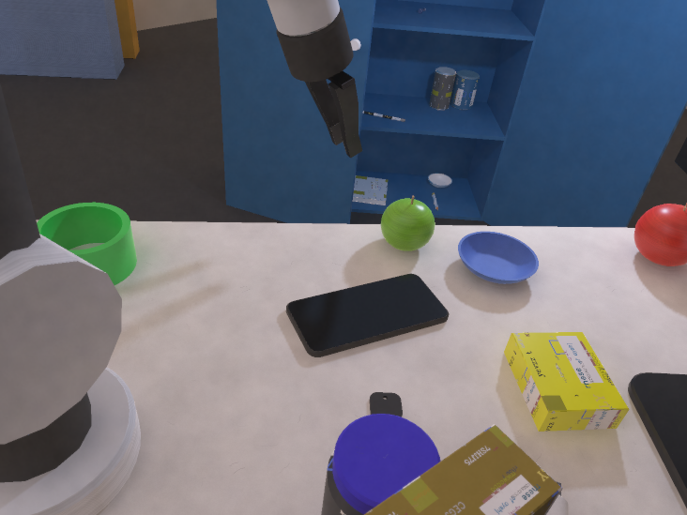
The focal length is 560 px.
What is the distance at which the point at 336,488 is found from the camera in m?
0.309

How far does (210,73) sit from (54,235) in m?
2.372

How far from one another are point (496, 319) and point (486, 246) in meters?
0.116

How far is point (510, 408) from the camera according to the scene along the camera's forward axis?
1.600ft

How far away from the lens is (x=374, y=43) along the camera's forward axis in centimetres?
181.4

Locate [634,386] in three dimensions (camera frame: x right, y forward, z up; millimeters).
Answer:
(262, 507, -117)

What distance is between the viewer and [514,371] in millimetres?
515

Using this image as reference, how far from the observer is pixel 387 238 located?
0.638 metres

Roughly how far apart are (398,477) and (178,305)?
0.324 meters

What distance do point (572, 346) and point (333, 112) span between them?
34.6 centimetres

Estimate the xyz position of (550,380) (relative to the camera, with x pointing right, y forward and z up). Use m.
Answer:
(0.177, 0.480, -0.105)

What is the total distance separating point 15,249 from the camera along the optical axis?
282mm

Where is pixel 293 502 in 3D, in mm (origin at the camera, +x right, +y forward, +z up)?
(-36, 403, -177)

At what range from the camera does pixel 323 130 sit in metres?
1.567

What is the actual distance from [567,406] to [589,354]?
0.073 metres

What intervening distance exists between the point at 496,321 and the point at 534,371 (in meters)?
0.094

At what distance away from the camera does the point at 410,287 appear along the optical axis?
0.591 metres

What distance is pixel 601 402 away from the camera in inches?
18.34
